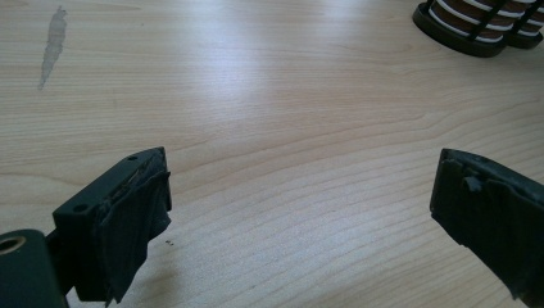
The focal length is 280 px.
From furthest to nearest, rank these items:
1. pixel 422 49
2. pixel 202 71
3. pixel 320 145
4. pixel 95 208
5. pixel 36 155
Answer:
pixel 422 49 → pixel 202 71 → pixel 320 145 → pixel 36 155 → pixel 95 208

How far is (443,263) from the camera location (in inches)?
5.11

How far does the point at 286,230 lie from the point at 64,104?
0.435ft

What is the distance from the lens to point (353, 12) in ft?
1.013

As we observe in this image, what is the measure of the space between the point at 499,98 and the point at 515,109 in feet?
0.052

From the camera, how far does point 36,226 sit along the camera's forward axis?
0.106 metres

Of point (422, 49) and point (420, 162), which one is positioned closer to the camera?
point (420, 162)

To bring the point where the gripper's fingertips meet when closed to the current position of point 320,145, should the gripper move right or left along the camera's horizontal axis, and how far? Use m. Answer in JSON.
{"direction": "right", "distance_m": 0.018}

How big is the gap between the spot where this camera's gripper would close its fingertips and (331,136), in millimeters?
66

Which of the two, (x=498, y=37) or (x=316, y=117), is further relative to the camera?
(x=498, y=37)

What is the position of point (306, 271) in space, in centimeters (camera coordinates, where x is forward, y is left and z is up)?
(11.5, -1.5, -4.9)

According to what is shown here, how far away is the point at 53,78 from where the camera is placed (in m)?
0.155

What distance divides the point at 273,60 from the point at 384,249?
5.95 inches

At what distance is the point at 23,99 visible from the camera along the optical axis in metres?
0.142

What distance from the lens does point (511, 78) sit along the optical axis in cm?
28.4

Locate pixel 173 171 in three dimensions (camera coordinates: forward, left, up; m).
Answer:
(0.133, 0.046, -0.009)

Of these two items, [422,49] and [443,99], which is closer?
[443,99]

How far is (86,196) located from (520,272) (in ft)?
0.334

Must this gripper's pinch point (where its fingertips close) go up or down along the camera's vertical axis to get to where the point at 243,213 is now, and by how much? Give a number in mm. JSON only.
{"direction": "down", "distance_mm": 21}

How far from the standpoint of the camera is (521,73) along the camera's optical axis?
297mm

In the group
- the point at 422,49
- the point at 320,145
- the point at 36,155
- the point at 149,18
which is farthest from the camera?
the point at 422,49

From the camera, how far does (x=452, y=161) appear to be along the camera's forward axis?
0.082 meters

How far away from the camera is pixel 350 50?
0.249 m

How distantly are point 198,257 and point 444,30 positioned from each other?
1.100 feet

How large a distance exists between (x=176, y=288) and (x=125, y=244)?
0.046 metres

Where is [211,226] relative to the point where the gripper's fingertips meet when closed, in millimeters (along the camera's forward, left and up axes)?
(7, 36, -25)

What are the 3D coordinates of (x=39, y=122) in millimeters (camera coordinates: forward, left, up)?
(135, 114, 15)
